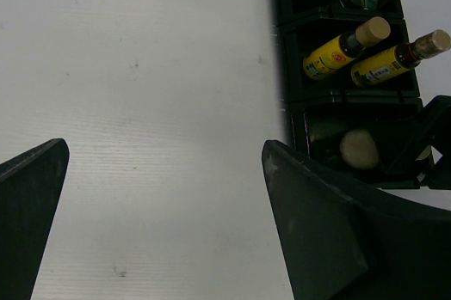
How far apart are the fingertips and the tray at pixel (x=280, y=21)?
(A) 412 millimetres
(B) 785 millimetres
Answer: (A) 412 millimetres
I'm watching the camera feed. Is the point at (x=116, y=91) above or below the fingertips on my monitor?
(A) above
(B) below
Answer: (A) above
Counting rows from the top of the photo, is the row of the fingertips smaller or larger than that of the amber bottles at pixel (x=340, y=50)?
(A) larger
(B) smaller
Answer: (A) larger
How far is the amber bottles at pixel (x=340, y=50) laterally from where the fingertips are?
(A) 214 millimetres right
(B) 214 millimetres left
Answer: (A) 214 millimetres right
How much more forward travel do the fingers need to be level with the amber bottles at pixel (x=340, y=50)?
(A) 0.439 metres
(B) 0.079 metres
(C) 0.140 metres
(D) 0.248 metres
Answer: (D) 0.248 metres
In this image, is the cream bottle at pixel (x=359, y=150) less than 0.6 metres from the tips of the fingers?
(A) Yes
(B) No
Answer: (A) Yes
